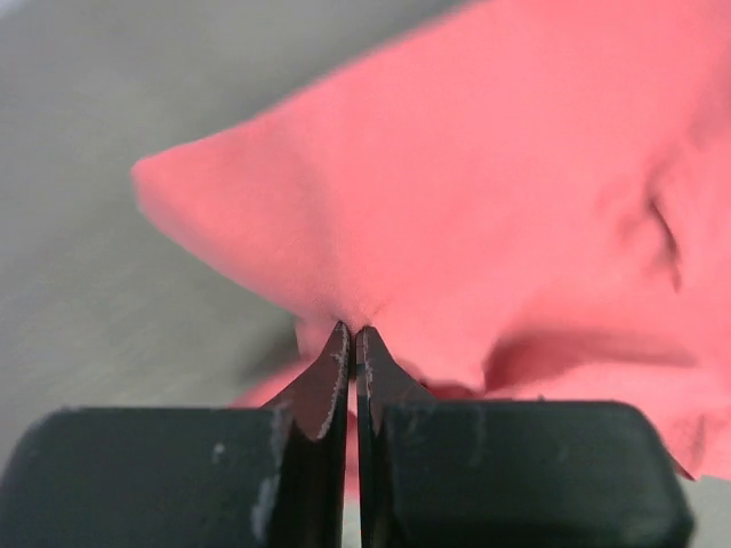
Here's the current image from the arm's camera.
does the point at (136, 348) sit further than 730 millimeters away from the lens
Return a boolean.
false
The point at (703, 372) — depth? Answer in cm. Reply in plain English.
The camera is separated from the point at (703, 372) by 29.8 centimeters.
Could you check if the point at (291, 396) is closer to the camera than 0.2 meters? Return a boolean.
true
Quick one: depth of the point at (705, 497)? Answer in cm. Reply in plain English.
The point at (705, 497) sits 35.9 centimeters from the camera.
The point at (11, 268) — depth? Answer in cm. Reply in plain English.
The point at (11, 268) lies at roughly 32.0 centimeters from the camera.
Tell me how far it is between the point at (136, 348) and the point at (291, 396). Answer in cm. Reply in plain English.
Measured point to point, the point at (136, 348) and the point at (291, 396) are 29.0 centimeters apart.
